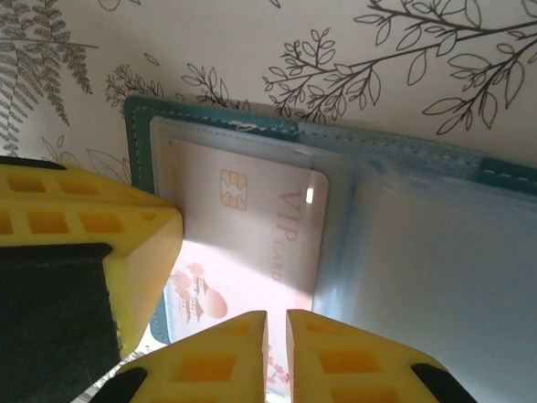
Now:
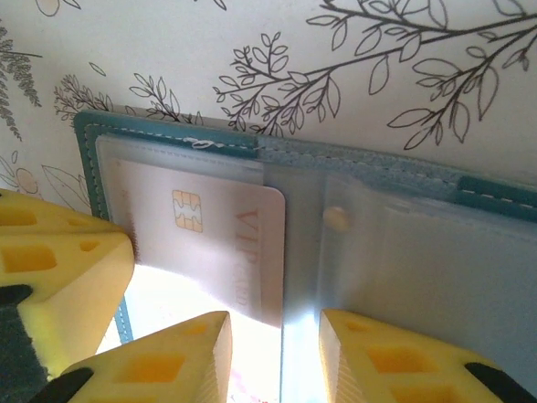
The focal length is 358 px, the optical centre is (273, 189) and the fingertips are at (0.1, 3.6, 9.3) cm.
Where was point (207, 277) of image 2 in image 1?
[247, 252]
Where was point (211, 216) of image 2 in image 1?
[256, 195]
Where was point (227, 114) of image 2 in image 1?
[274, 102]
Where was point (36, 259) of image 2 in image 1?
[107, 224]
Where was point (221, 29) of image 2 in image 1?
[274, 25]
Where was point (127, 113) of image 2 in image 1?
[176, 100]
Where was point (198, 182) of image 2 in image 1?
[246, 163]
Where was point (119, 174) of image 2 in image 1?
[170, 153]
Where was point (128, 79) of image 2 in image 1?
[180, 69]
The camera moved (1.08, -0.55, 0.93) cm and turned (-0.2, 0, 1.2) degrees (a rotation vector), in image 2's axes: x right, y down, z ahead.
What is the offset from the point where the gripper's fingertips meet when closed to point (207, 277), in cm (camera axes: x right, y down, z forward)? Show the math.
Match in image 1: (247, 252)
Lens distortion: small
Without the rotation = (247, 252) rotated by (0.2, 0, -1.2) degrees = (248, 251)
Parallax in x = 248 - 207 = 41 px
Pixels from centre = 248 - 273 = -25 px
Depth = (focal length × move right - pixels from centre × move ahead) / parallax = (358 × 1.08 - (-25) × 0.93) / 41 = (386.64 - (-23.25)) / 41 = 409.89 / 41 = 10.0 cm
Right of the camera = (x - centre x) × depth / focal length = (207 - 273) × 10.0 / 358 = -1.8 cm
Down from the camera = (y - centre y) × depth / focal length = (277 - 189) × 10.0 / 358 = 2.5 cm
From the fingertips = (right, down, depth) - fingertips = (-1.8, 2.5, 10.0) - (0.1, 3.6, 9.3) = (-1.9, -1.1, 0.7) cm
Between the fingers? maybe
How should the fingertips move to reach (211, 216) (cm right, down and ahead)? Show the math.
Match in image 1: (256, 195)
Lens distortion: small
Without the rotation = (256, 195) rotated by (0.2, 0, -1.2) degrees = (256, 194)
Parallax in x = 256 - 211 = 45 px
Pixels from centre = 256 - 273 = -17 px
Depth = (focal length × move right - pixels from centre × move ahead) / parallax = (358 × 1.08 - (-17) × 0.93) / 45 = (386.64 - (-15.81)) / 45 = 402.45 / 45 = 8.9 cm
Right of the camera = (x - centre x) × depth / focal length = (211 - 273) × 8.9 / 358 = -1.5 cm
Down from the camera = (y - centre y) × depth / focal length = (216 - 189) × 8.9 / 358 = 0.7 cm
From the fingertips = (right, down, depth) - fingertips = (-1.5, 0.7, 8.9) - (0.1, 3.6, 9.3) = (-1.6, -2.9, -0.4) cm
Between the fingers? no
